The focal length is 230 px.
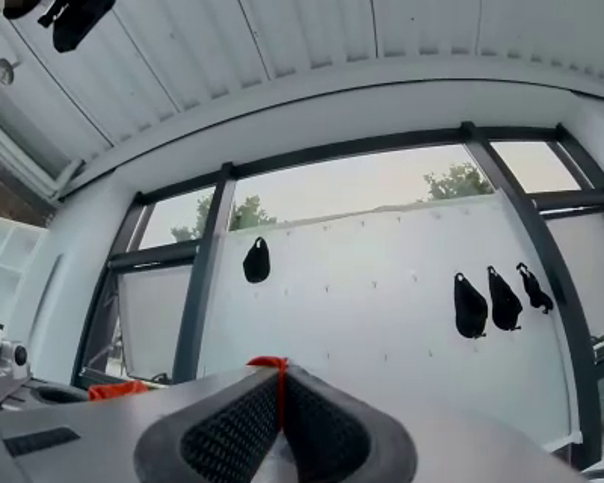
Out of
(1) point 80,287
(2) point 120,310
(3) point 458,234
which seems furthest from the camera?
(2) point 120,310

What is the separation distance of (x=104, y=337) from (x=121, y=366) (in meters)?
0.227

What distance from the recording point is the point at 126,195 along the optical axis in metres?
1.616

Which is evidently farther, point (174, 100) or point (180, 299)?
point (174, 100)

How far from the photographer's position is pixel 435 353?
748mm

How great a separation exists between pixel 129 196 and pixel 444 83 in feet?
7.971

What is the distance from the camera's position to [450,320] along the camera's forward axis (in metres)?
0.796

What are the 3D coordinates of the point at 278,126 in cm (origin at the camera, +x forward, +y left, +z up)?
(137.3, 13.9, 73.3)

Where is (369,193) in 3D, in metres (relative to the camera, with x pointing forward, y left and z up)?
(1.240, -0.370, 0.262)

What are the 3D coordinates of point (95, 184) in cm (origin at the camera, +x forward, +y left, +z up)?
(161.5, 186.7, 54.9)

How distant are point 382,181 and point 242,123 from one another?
93.2cm

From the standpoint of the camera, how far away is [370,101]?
1238 millimetres

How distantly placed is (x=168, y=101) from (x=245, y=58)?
66.2 centimetres

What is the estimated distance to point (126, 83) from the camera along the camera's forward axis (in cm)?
121.2

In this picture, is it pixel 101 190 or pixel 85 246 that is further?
pixel 101 190

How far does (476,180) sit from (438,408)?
1156mm

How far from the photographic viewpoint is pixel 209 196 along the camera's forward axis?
1614 mm

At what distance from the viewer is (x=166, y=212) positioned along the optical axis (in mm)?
1672

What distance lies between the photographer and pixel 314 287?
1010 millimetres

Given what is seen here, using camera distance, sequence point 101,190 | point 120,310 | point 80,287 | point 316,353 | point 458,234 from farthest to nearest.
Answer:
point 101,190
point 120,310
point 80,287
point 458,234
point 316,353

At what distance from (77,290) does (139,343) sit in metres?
0.578

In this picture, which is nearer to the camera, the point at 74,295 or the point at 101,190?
the point at 74,295

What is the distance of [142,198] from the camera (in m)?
1.749
